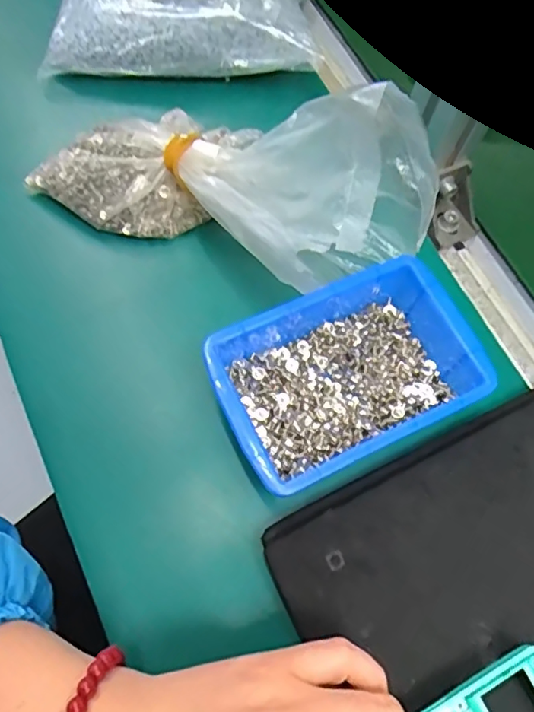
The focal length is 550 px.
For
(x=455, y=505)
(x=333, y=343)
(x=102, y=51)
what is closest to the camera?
(x=455, y=505)

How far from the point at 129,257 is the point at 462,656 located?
31.5cm

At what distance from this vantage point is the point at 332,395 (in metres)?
0.345

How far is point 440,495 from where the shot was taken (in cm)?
30.5

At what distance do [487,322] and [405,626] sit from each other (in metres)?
0.207

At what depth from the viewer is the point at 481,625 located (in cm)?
28.3

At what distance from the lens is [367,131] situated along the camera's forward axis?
0.274 m

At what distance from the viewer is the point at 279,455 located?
0.319 meters

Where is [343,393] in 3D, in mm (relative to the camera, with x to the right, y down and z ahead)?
(48, 24, 346)

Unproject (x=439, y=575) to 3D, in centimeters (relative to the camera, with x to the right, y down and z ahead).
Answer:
(9.1, 11.6, 29.0)

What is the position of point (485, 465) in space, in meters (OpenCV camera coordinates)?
(0.124, 0.062, 0.310)

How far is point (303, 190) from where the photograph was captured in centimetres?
31.6

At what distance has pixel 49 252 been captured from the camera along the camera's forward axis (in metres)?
0.374

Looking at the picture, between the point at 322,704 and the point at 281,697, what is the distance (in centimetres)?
1.6

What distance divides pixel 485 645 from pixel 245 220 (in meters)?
0.255

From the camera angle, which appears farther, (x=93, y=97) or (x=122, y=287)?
(x=93, y=97)

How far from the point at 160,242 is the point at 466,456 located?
0.247m

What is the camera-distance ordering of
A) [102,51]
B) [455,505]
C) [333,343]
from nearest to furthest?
[455,505] → [333,343] → [102,51]

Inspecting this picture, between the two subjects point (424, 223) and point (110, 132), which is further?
point (110, 132)

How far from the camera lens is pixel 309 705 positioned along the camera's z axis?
21.0 cm

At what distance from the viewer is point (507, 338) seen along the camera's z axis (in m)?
0.378

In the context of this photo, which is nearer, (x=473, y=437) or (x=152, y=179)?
(x=473, y=437)

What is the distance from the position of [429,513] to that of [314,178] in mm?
196
